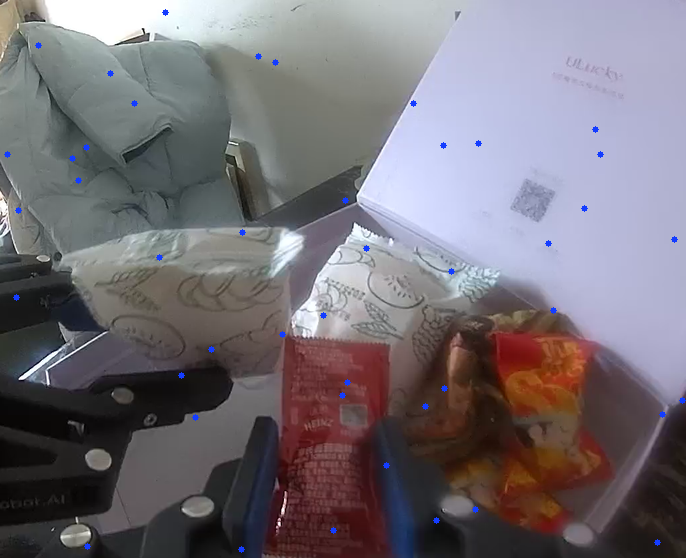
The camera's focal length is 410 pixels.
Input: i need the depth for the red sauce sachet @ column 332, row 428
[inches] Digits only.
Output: 4.7
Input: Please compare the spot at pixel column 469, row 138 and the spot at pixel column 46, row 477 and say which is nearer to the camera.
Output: spot at pixel column 46, row 477
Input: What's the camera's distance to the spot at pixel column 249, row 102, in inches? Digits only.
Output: 29.5
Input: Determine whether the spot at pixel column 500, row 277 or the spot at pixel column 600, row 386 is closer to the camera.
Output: spot at pixel column 600, row 386
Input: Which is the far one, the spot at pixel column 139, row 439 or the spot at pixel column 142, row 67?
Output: spot at pixel column 142, row 67
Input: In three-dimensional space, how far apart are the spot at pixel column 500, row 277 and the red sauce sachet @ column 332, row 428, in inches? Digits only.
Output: 4.8
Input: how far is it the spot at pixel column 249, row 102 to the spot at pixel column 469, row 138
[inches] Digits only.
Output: 25.4
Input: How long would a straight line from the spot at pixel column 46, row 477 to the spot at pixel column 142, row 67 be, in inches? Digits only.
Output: 33.7
